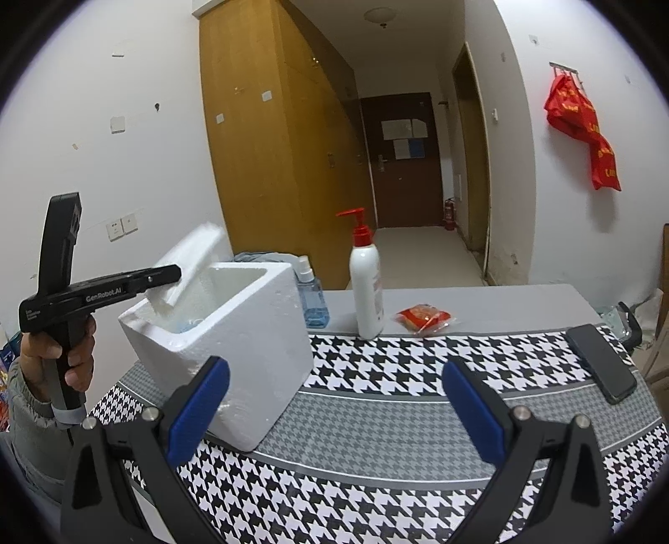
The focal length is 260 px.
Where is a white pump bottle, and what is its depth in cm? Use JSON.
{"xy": [366, 289], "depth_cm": 36.4}
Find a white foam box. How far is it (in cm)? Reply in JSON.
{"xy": [260, 347], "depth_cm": 25.0}
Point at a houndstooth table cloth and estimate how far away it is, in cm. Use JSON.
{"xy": [419, 376], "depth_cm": 31.2}
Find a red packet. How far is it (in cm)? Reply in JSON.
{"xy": [425, 318], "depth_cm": 38.8}
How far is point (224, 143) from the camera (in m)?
1.339
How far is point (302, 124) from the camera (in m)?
1.392
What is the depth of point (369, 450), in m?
0.228
